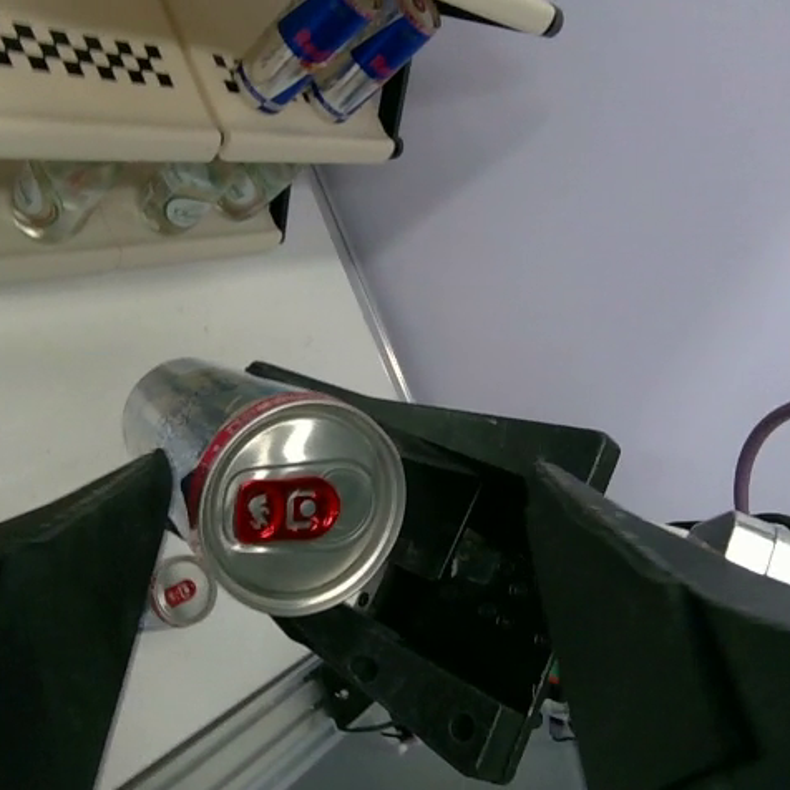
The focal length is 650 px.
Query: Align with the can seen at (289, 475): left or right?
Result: That's left.
